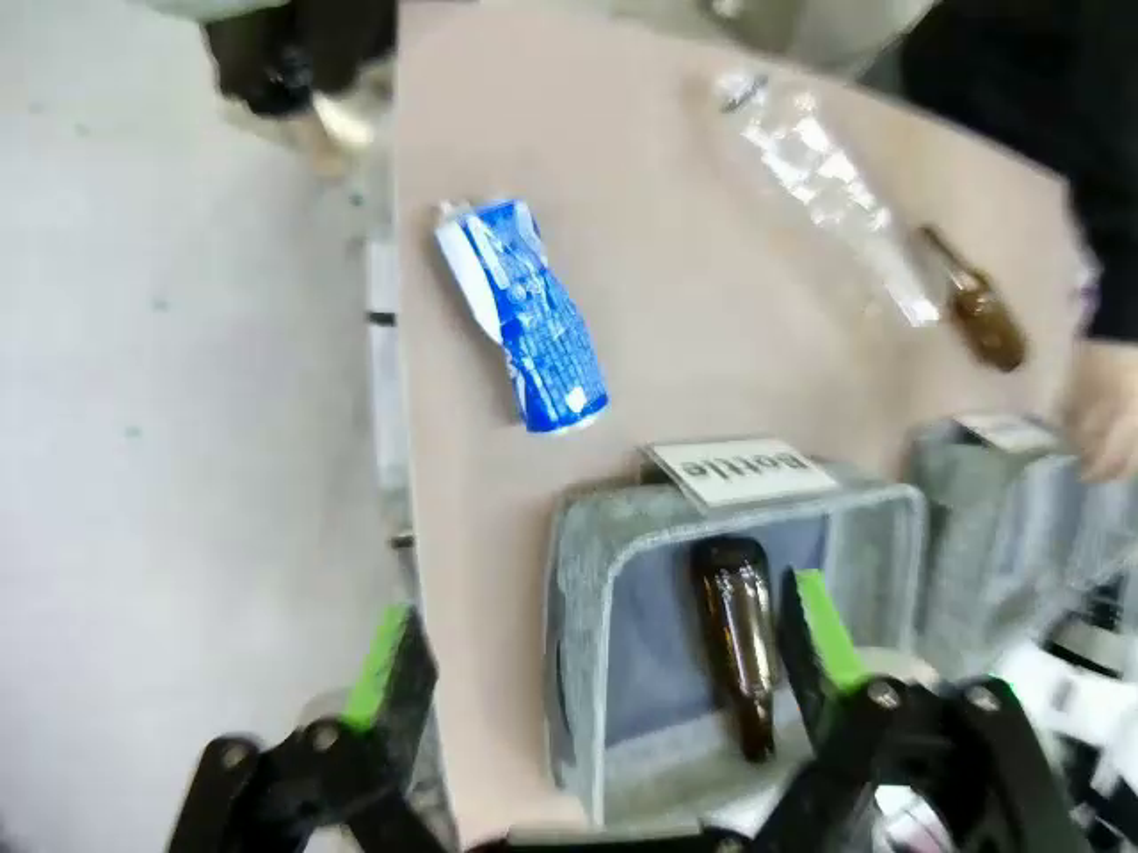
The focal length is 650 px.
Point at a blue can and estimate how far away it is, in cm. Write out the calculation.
Pixel: (525, 315)
Endpoints: (473, 206), (580, 427)
Span in the image = sqrt((580 - 473)**2 + (427 - 206)**2) = 246 px
Physical span ~ 13.1 cm
Distance from the camera = focal length * physical span / span in the image = 650 * 13.1 / 246 = 34.6 cm
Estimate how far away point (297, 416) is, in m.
1.133
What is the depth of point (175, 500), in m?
1.055
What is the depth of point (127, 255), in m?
0.960
